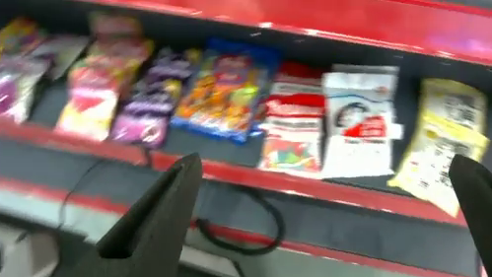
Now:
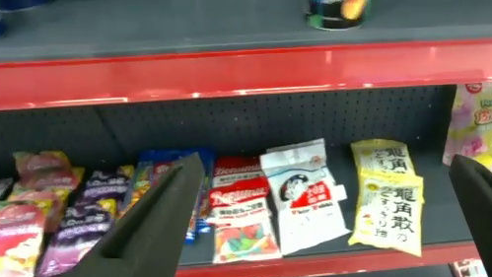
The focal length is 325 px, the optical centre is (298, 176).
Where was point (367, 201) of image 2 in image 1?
[419, 148]
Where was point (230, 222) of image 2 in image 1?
[281, 134]
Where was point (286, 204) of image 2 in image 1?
[339, 130]
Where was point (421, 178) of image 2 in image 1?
[485, 138]
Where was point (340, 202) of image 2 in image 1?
[393, 141]
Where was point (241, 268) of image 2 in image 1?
[281, 179]
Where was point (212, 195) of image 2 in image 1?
[269, 103]
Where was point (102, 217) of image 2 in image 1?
[166, 97]
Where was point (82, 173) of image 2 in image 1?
[153, 46]
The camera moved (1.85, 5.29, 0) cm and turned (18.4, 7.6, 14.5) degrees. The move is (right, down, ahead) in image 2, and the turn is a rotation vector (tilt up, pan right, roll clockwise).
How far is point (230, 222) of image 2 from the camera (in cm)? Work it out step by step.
In image 1: (281, 134)
Lens distortion: small
Without the rotation = (281, 134) rotated by (-18.4, -7.6, -14.5) degrees = (240, 250)
Shift in y = 250 - 222 = 28 px
Pixels from centre = 250 - 176 = 74 px
Depth = (focal length * move down - pixels from centre * move ahead) / shift = (325 * 5.29 - 74 * 0) / 28 = (1719.25 - 0) / 28 = 1719.25 / 28 = 61.4 cm
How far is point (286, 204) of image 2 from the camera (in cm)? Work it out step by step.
In image 1: (339, 130)
Lens distortion: small
Without the rotation = (339, 130) rotated by (-18.4, -7.6, -14.5) degrees = (296, 231)
Shift in y = 231 - 204 = 27 px
Pixels from centre = 231 - 176 = 55 px
Depth = (focal length * move down - pixels from centre * move ahead) / shift = (325 * 5.29 - 55 * 0) / 27 = (1719.25 - 0) / 27 = 1719.25 / 27 = 63.7 cm
